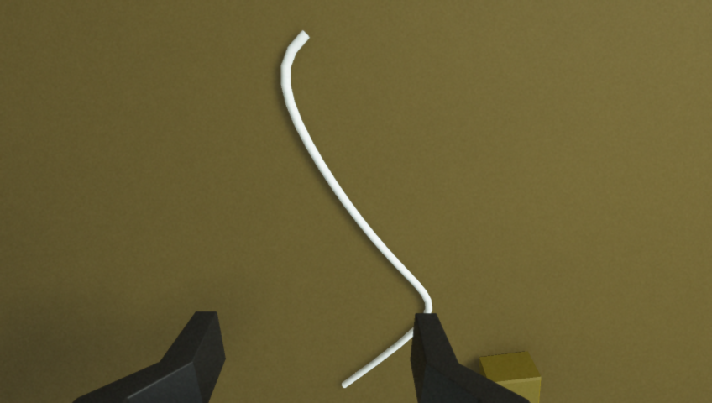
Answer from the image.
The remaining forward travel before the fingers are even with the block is 6.8 centimeters.
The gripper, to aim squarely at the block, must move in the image down.
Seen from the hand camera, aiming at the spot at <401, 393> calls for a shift down.
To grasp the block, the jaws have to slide right.
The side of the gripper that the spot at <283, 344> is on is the left.
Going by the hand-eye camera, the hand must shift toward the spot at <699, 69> up.
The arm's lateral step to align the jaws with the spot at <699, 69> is 16.0 centimeters right.
